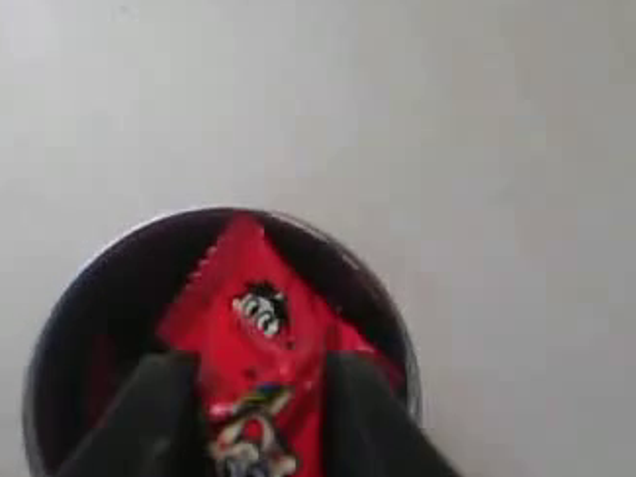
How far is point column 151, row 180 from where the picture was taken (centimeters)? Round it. Estimated at 26 cm.
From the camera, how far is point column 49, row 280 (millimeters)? Estimated at 249 mm.
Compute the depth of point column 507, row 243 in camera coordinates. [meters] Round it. 0.26 m, roughly.
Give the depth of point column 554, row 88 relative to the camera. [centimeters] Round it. The depth is 28 cm.
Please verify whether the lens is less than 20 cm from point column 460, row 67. no
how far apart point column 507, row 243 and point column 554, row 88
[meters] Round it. Close to 0.05 m.
